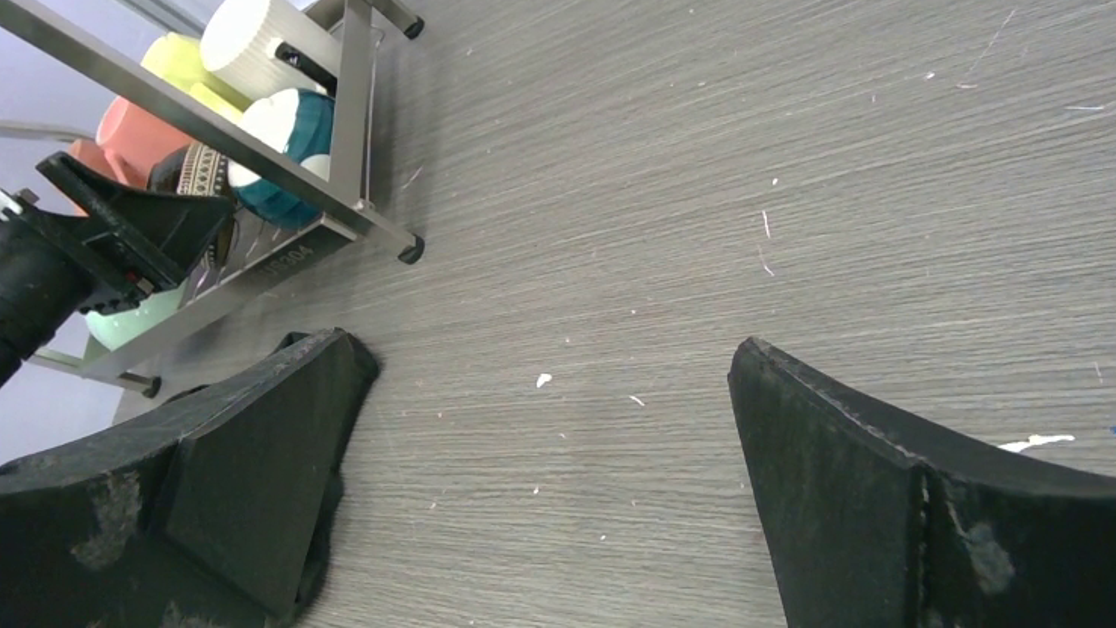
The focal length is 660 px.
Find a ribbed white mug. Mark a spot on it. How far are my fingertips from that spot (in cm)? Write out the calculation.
Where the fingertips would meet: pixel (537, 352), depth ~ 14.9 cm
Ribbed white mug: pixel (257, 21), depth ~ 51.1 cm
Forward = object depth - fingertip depth = 51.1 - 14.9 = 36.2 cm
Right of the fingertips ~ -22.7 cm
Down from the fingertips ~ -21.6 cm
Straight-line distance = sqrt(forward**2 + right**2 + down**2) = sqrt(36.2**2 + (-22.7)**2 + (-21.6)**2) = 47.9 cm
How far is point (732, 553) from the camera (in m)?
0.288
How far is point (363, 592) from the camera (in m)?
0.404
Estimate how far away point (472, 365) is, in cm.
42.5
